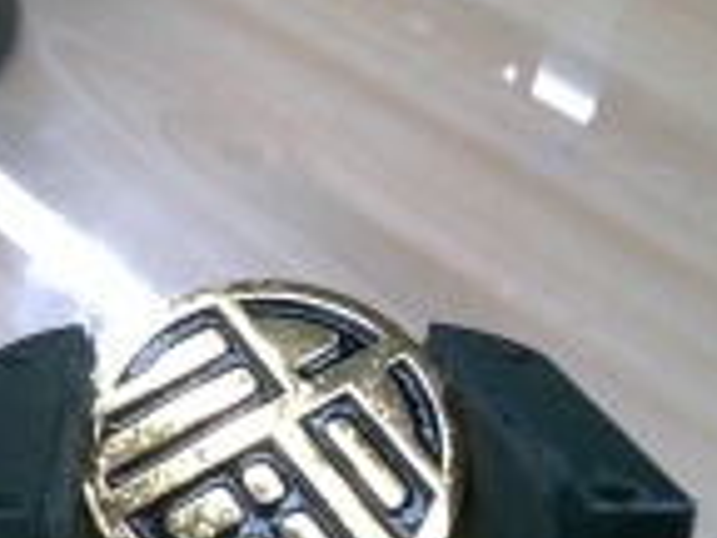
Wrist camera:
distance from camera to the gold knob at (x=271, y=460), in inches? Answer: 3.6 inches.
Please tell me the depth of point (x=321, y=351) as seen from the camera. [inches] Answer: 3.9 inches.
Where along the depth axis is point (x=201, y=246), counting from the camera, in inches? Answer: 9.7 inches.
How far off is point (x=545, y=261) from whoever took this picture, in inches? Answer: 10.0 inches.
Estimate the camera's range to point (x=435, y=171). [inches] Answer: 10.5 inches.
